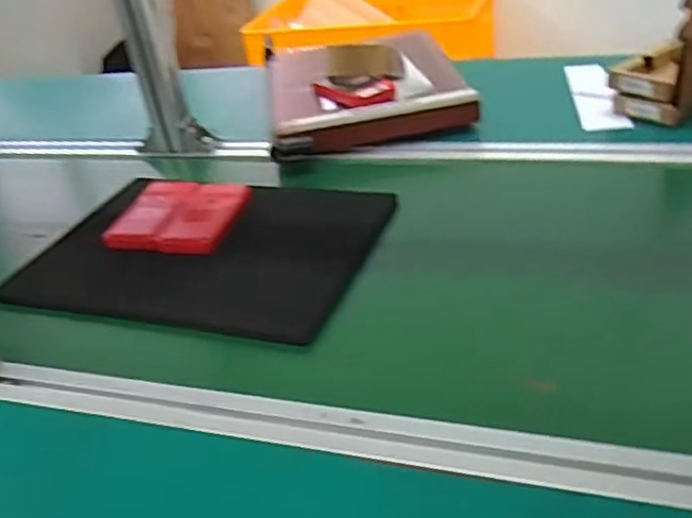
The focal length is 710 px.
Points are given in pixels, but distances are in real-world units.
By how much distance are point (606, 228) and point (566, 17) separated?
1215 mm

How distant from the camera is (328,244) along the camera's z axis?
2.194 feet

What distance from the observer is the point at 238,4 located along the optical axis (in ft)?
7.41

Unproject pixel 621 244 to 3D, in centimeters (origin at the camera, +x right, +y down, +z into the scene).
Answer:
(36.9, -1.9, 94.7)

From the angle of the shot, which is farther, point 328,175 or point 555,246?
point 555,246

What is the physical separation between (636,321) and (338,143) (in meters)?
0.49

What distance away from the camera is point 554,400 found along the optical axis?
1034mm

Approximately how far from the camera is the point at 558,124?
33.71 inches

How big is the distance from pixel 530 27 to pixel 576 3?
0.15m

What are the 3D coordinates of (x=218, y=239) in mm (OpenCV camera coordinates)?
(-128, -20, 709)

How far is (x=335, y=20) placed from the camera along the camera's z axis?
7.046 feet

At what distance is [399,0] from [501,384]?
139.1 centimetres

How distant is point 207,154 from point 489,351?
48.6 cm

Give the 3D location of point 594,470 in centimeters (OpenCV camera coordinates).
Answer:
(15.5, 13.2, 44.1)

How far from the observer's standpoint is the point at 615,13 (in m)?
1.86

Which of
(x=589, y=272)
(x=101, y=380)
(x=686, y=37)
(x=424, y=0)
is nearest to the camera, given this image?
(x=101, y=380)

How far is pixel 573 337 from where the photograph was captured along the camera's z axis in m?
1.01

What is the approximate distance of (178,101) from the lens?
908 millimetres

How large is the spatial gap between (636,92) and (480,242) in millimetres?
280

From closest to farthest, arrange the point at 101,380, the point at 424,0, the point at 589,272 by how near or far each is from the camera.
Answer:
the point at 101,380
the point at 589,272
the point at 424,0

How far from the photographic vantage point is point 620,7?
1.84 m

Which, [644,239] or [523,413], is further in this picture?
[523,413]

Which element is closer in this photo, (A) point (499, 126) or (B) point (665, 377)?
(A) point (499, 126)
